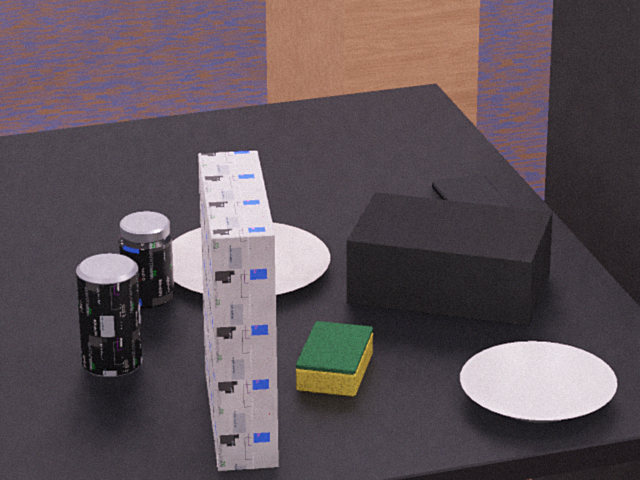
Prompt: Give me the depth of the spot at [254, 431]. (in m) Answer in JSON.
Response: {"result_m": 2.20}

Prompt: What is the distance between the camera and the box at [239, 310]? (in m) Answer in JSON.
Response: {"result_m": 2.14}

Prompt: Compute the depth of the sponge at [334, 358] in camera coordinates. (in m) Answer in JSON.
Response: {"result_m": 2.36}

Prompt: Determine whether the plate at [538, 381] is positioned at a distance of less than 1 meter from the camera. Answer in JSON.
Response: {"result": false}

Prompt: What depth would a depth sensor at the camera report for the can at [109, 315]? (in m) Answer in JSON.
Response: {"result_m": 2.35}

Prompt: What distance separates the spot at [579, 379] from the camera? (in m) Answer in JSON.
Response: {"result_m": 2.37}

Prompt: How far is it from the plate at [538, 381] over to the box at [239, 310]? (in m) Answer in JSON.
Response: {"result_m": 0.40}

